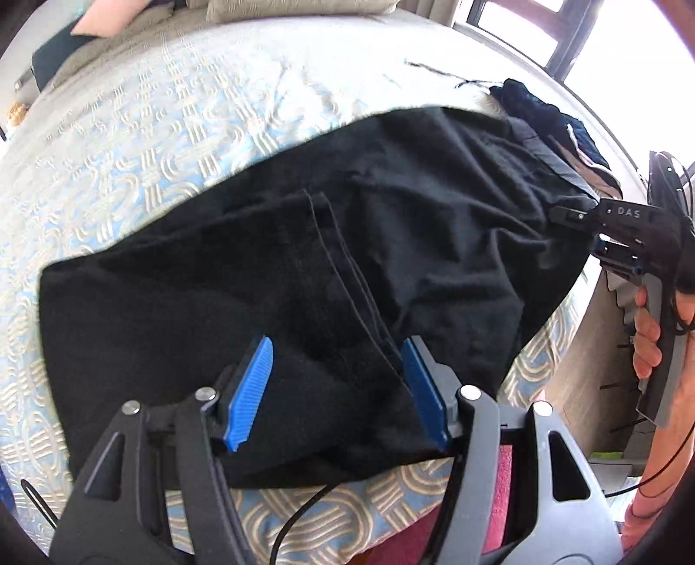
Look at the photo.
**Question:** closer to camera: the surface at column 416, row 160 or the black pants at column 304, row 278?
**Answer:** Going with the black pants at column 304, row 278.

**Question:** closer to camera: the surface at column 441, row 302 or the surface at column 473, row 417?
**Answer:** Going with the surface at column 473, row 417.

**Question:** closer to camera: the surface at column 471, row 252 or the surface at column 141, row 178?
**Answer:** Going with the surface at column 471, row 252.

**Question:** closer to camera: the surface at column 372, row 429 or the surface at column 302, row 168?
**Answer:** Going with the surface at column 372, row 429.

